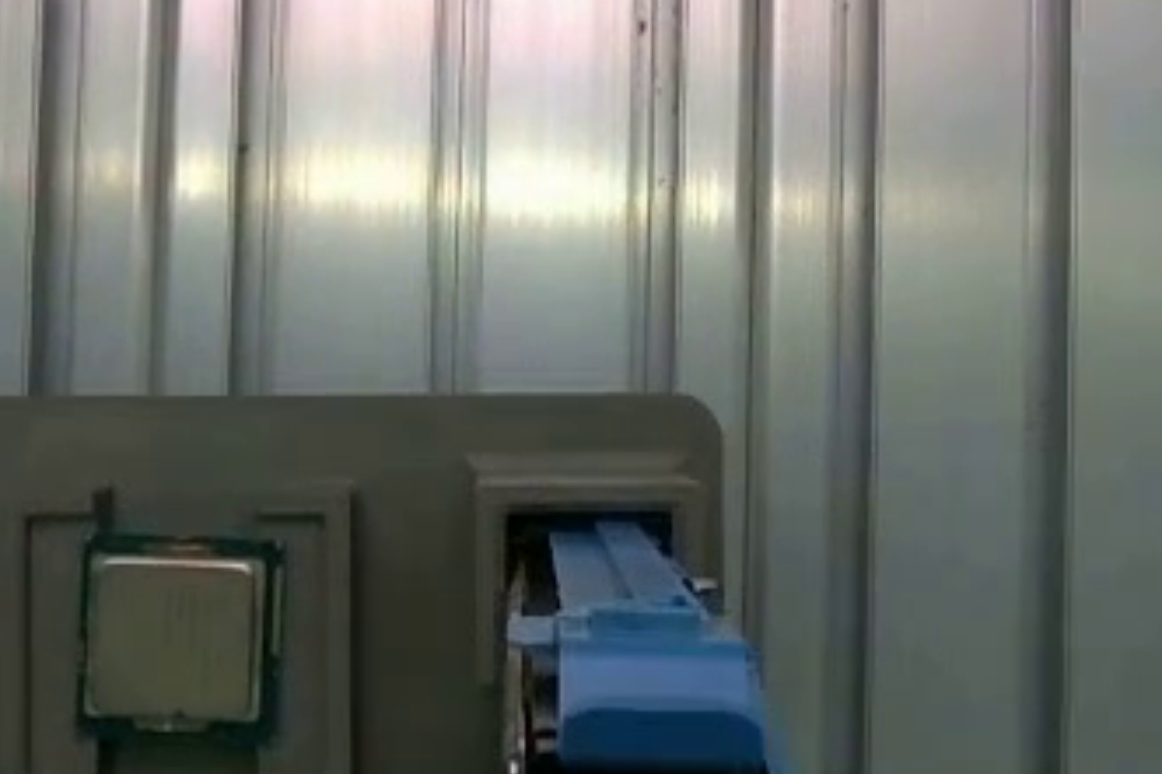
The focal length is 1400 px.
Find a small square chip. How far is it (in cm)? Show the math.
Pixel: (180, 611)
Edges: (81, 634), (273, 640)
Apparent size = sqrt((273 - 81)^2 + (640 - 634)^2) = 192 px
Actual size: about 3.5 cm
Distance = focal length * actual size / apparent size = 1400 * 3.5 / 192 = 25.5 cm
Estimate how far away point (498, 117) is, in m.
0.281
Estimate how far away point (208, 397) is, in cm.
26.7
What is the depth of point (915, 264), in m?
0.282
